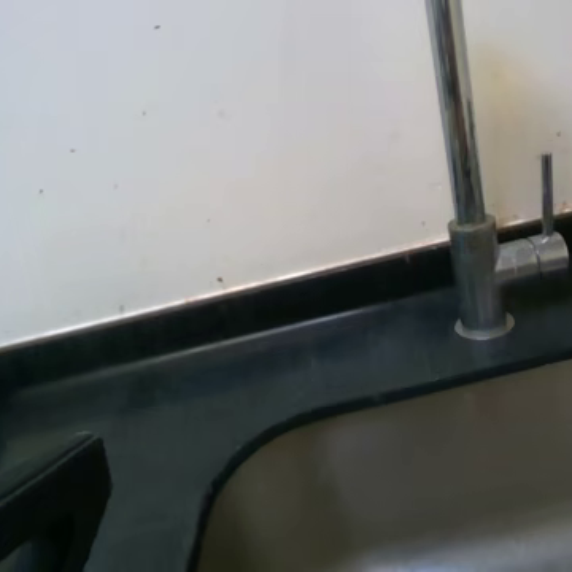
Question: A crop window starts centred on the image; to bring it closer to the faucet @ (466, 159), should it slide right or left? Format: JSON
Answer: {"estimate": "right"}

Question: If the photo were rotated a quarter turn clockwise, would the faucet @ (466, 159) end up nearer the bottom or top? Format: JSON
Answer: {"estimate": "bottom"}

